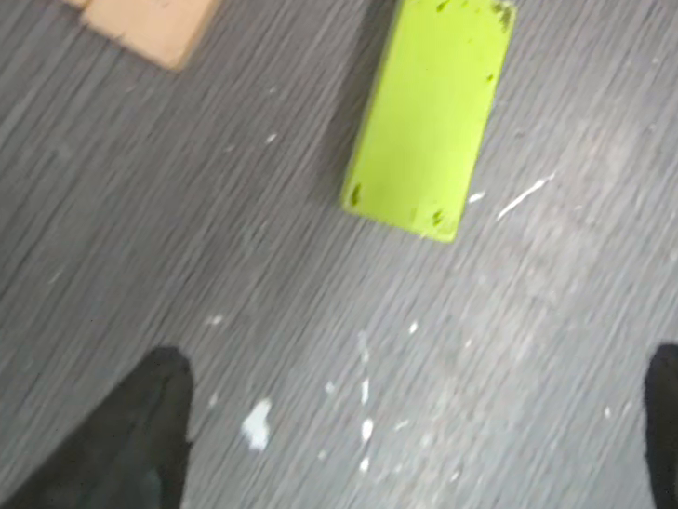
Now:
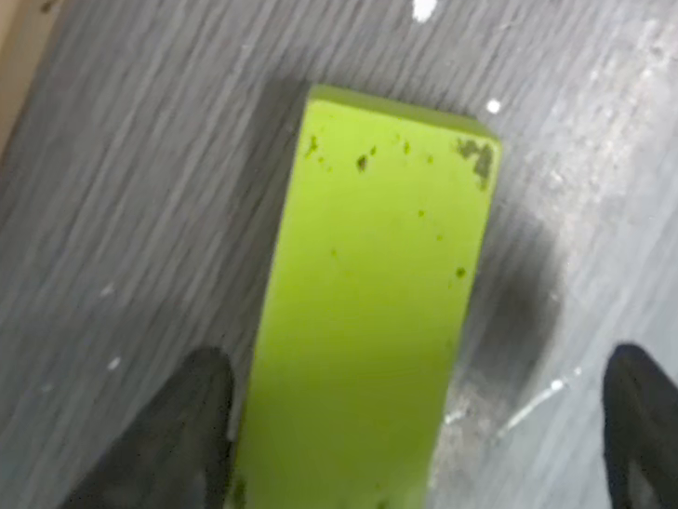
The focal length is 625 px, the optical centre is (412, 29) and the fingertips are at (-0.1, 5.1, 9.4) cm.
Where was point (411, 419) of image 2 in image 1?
[457, 158]
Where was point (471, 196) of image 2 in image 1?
[498, 35]
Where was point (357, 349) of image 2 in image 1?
[433, 112]
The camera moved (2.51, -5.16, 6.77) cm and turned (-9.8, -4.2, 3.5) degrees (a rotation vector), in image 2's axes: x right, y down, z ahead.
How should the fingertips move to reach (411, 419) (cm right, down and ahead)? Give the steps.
Same point in image 1: (457, 158)
Lens distortion: small
With the camera's turn undone = (457, 158) rotated by (9.8, 4.2, -3.5) degrees = (507, 46)
Shift in y = 46 - 419 = -373 px
Pixels from centre = 46 - 29 = 17 px
Depth = (focal length × move down - pixels from centre × move ahead) / shift = (625 × (-5.16) - 17 × 6.77) / (-373) = (-3225 - 115.09) / (-373) = -3340.09 / (-373) = 9.0 cm
Right of the camera ≈ 0.0 cm
Down from the camera ≈ 5.2 cm
Offset = (right, down, depth) - fingertips = (0.0, 5.2, 9.0) - (-0.1, 5.1, 9.4) = (0.1, 0.1, -0.4) cm
Is that point where the fingertips would close? yes
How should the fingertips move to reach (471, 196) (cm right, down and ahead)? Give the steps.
Same point in image 1: (498, 35)
Lens distortion: small
With the camera's turn undone = (498, 35) rotated by (9.8, 4.2, -3.5) degrees = (544, -80)
Shift in y = -80 - 196 = -276 px
Pixels from centre = -80 - 29 = -109 px
Depth = (focal length × move down - pixels from centre × move ahead) / shift = (625 × (-5.16) - (-109) × 6.77) / (-276) = (-3225 - (-737.93)) / (-276) = -2487.07 / (-276) = 9.0 cm
Right of the camera = (x - centre x) × depth / focal length = (471 - 412) × 9.0 / 625 = 0.8 cm
Down from the camera = (y - centre y) × depth / focal length = (196 - 29) × 9.0 / 625 = 2.4 cm
Offset = (right, down, depth) - fingertips = (0.8, 2.4, 9.0) - (-0.1, 5.1, 9.4) = (0.9, -2.7, -0.4) cm
Is that point where the fingertips would close? no
